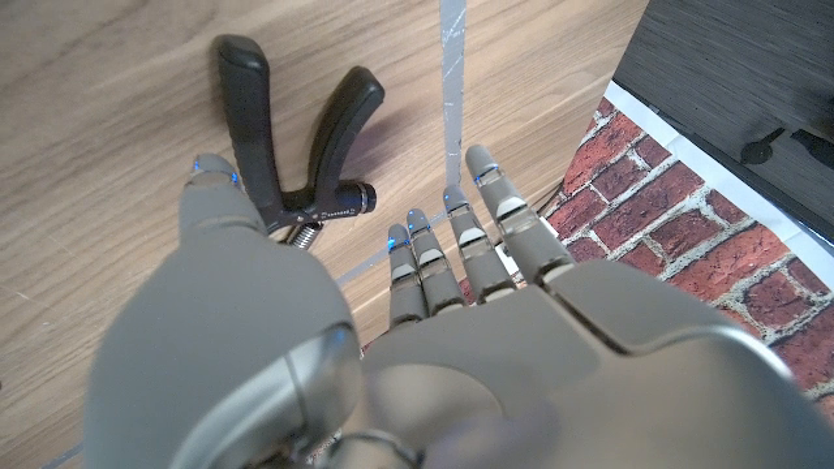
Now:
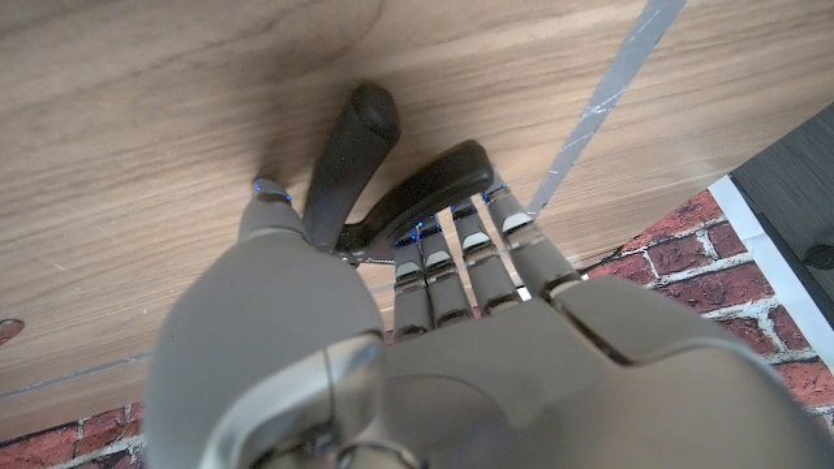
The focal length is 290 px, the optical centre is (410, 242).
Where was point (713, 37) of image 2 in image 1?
out of view
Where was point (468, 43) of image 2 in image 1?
out of view
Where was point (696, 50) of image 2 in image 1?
out of view
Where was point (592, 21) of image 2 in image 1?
out of view
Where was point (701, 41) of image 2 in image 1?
out of view
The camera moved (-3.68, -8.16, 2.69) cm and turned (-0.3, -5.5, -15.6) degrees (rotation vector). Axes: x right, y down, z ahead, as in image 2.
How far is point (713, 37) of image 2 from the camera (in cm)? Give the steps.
In image 1: out of view, so can't triangulate
Estimated depth ≈ 10.1 cm
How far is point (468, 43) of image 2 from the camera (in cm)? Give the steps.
In image 1: out of view, so can't triangulate
Estimated depth ≈ 8.1 cm
